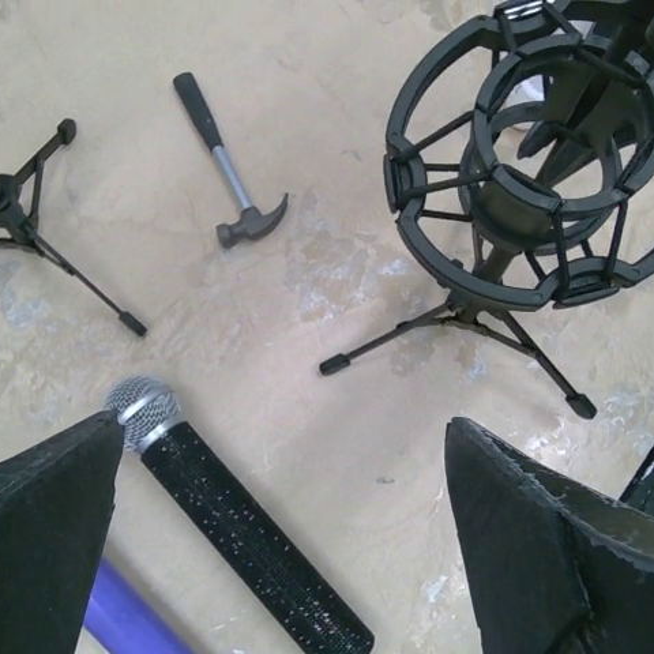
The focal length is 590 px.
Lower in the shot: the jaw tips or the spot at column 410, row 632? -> the spot at column 410, row 632
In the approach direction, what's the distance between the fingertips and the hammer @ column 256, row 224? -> roughly 28.5 cm
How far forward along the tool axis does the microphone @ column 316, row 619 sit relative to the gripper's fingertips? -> roughly 2.5 cm
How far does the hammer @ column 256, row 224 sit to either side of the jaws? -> 3.7 cm to the left
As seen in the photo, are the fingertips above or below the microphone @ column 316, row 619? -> above
